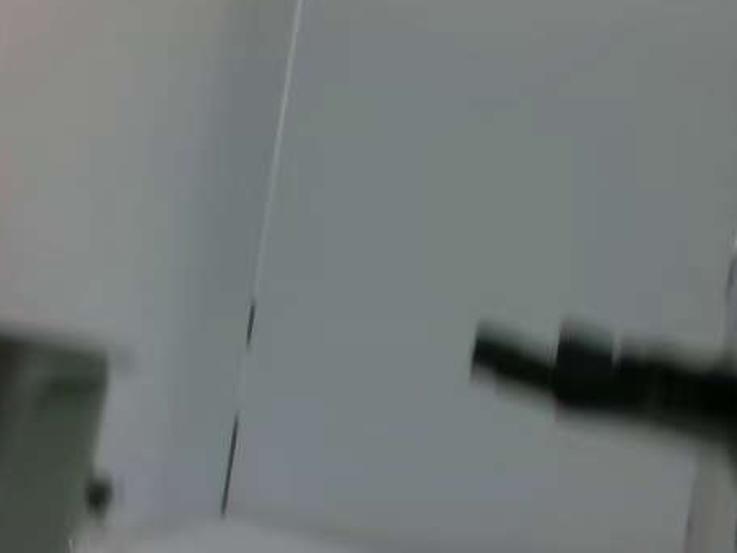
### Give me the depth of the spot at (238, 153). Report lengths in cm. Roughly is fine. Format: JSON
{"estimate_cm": 85}

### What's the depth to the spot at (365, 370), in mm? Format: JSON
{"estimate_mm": 870}

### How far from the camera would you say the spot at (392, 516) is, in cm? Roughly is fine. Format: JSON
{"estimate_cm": 86}

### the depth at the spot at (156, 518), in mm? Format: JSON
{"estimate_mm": 798}

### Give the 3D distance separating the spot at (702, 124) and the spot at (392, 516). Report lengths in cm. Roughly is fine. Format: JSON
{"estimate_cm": 41}

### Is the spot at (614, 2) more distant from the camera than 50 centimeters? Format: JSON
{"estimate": true}

